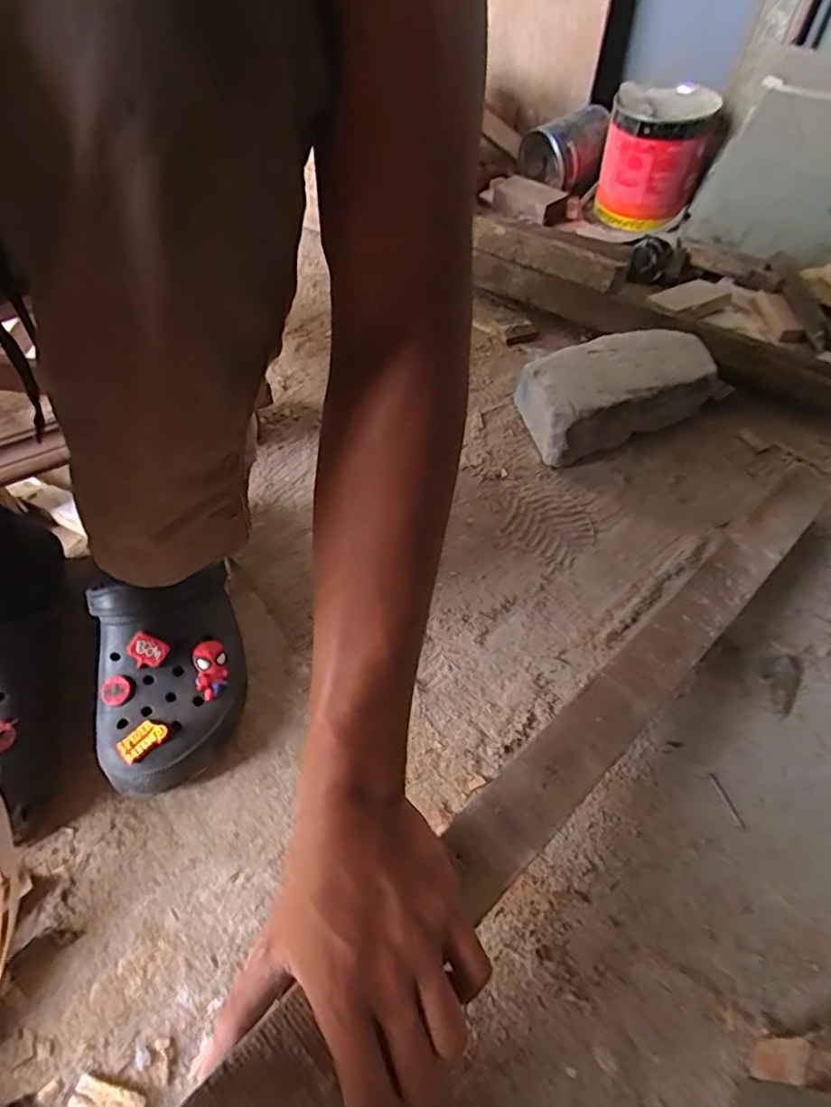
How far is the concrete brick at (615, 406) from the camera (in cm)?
66.6
